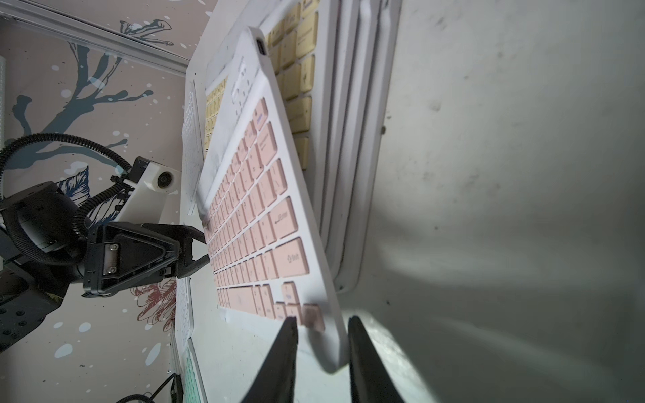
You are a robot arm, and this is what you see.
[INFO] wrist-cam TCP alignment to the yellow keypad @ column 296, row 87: Left by 0.5 inches / up by 3.3 inches
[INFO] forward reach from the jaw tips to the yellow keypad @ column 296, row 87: 2.3 inches
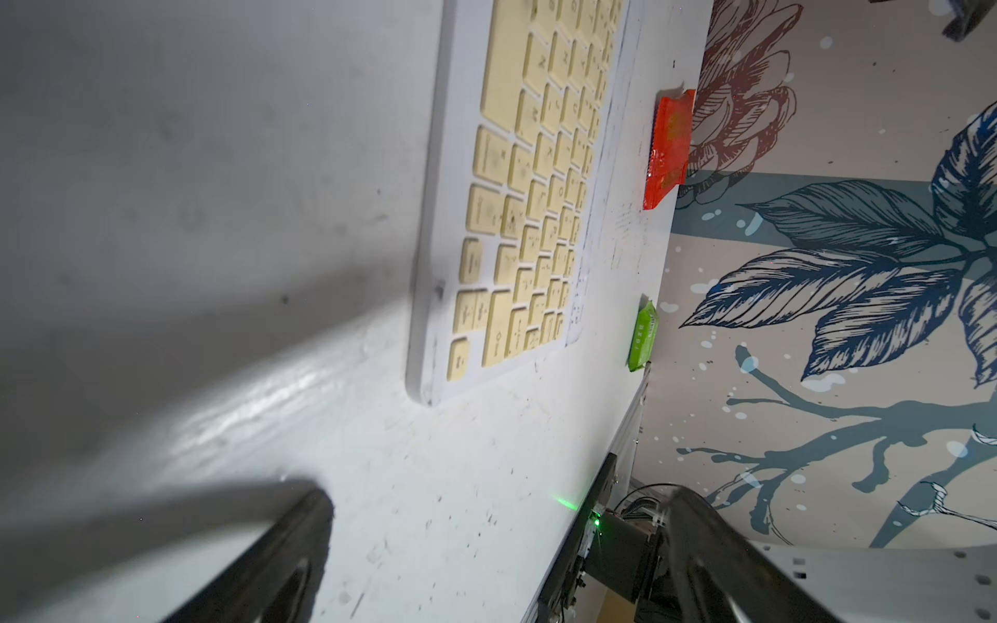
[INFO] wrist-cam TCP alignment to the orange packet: Right by 6.1 inches / up by 2.5 inches
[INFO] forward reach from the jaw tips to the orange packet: 10.7 inches
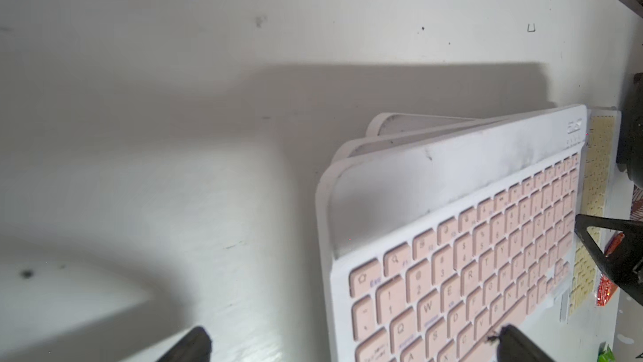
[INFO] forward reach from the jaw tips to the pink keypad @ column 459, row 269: 1.8 inches
